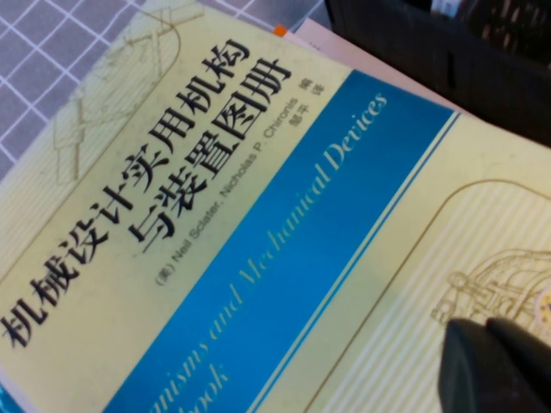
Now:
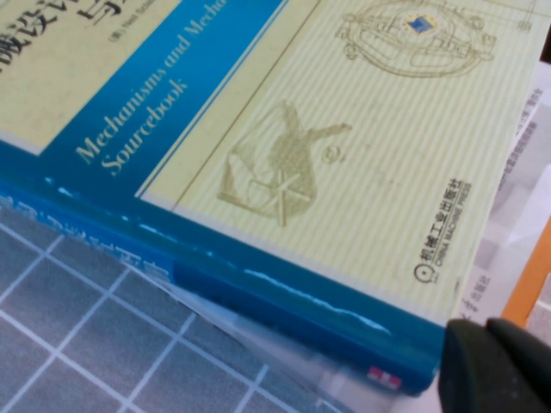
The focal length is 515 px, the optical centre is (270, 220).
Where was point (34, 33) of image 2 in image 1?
[83, 259]
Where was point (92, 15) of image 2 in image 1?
[143, 236]
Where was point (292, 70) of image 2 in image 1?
[361, 374]
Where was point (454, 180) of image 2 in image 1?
out of view
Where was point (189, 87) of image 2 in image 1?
[231, 382]
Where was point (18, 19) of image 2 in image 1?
[71, 232]
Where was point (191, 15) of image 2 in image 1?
[249, 250]
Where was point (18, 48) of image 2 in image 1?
[66, 281]
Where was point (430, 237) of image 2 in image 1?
out of view
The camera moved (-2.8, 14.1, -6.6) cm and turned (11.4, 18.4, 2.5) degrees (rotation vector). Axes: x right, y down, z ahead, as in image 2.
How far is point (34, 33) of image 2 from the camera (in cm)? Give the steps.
Same point in image 1: (83, 259)
Lens distortion: small
Corrected for the turn = (83, 259) rotated by (-11.4, -18.4, -2.5) degrees = (-147, 400)
Disparity in y = 400 − 33 = 367 px
Pixels from centre = 400 − 220 = 180 px
Depth = (focal length × move down − pixels from centre × move ahead) ÷ disparity = (515 × 14.1 − 180 × (-6.6)) ÷ 367 = (7261.5 − (-1188)) ÷ 367 = 8449.5 ÷ 367 = 23.0 cm
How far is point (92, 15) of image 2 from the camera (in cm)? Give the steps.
Same point in image 1: (143, 236)
Lens distortion: small
Corrected for the turn = (143, 236) rotated by (-11.4, -18.4, -2.5) degrees = (-59, 363)
Disparity in y = 363 − 15 = 348 px
Pixels from centre = 363 − 220 = 143 px
Depth = (focal length × move down − pixels from centre × move ahead) ÷ disparity = (515 × 14.1 − 143 × (-6.6)) ÷ 348 = (7261.5 − (-943.8)) ÷ 348 = 8205.3 ÷ 348 = 23.6 cm
